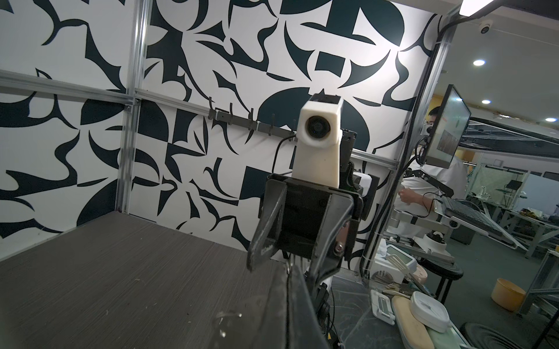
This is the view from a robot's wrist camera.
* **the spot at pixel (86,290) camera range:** 18.2 inches
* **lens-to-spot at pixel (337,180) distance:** 7.7 inches
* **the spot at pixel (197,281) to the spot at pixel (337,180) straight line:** 22.4 inches
